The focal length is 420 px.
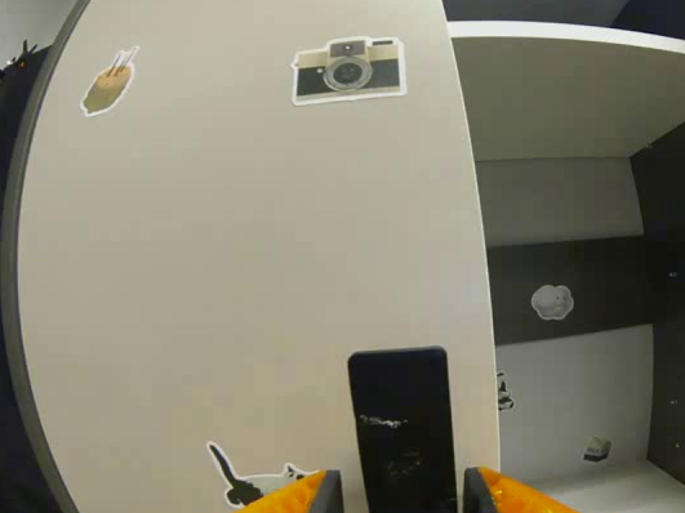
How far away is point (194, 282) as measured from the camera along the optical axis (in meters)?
0.171

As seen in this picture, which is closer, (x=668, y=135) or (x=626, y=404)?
(x=668, y=135)

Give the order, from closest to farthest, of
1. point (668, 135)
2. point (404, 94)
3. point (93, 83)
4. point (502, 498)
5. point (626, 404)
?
point (502, 498), point (404, 94), point (93, 83), point (668, 135), point (626, 404)

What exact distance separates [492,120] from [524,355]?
11.53 inches

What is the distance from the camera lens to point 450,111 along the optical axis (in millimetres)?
159

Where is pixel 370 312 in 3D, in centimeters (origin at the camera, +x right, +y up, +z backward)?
(1.1, -2.4, -15.6)

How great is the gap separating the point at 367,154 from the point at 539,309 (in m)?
0.355

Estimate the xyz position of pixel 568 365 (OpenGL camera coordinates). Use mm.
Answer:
(260, -143, -412)

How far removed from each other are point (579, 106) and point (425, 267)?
0.260 metres

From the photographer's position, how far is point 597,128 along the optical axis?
12.96 inches

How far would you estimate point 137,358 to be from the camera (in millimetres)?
173

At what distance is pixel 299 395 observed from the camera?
0.519 ft

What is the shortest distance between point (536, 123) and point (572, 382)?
0.333m

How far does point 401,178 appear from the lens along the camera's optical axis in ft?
0.524

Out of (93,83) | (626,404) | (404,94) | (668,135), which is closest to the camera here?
(404,94)

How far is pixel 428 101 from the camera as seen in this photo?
0.530 feet

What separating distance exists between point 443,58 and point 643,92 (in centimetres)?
21.1

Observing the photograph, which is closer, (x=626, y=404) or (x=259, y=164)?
(x=259, y=164)

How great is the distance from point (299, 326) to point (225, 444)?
0.073 meters

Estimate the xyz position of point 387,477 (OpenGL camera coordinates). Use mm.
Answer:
(12, -80, -114)

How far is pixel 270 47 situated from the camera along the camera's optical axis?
180 mm

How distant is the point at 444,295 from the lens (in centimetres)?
15.2

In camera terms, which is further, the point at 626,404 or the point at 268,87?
the point at 626,404
